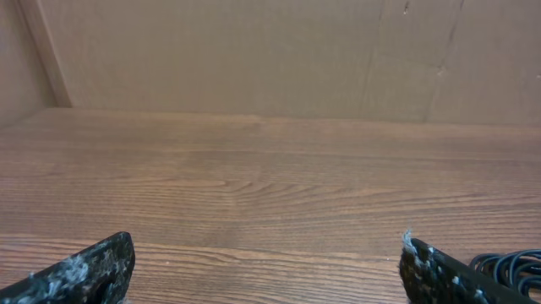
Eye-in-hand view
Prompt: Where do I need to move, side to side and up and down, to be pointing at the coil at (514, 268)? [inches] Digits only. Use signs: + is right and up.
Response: (9.5, -6.0)

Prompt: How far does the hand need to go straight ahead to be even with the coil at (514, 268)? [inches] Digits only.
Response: 4.8

